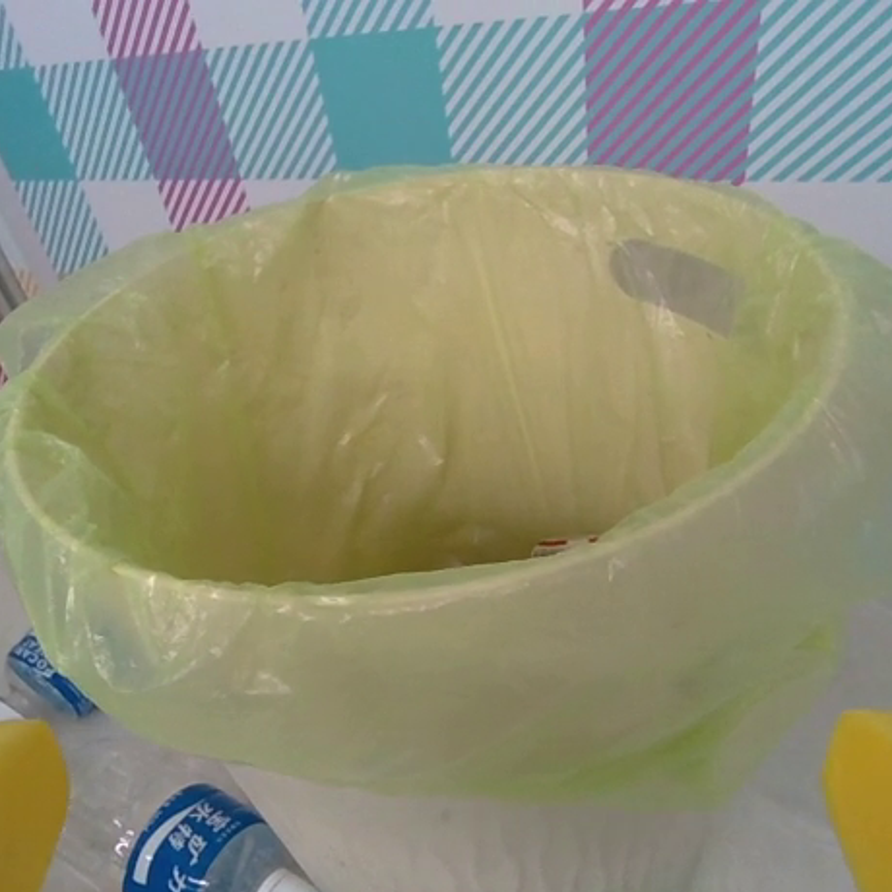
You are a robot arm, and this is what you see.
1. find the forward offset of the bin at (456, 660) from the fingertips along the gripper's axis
53 mm
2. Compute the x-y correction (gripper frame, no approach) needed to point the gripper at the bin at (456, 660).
right 4 mm / down 30 mm
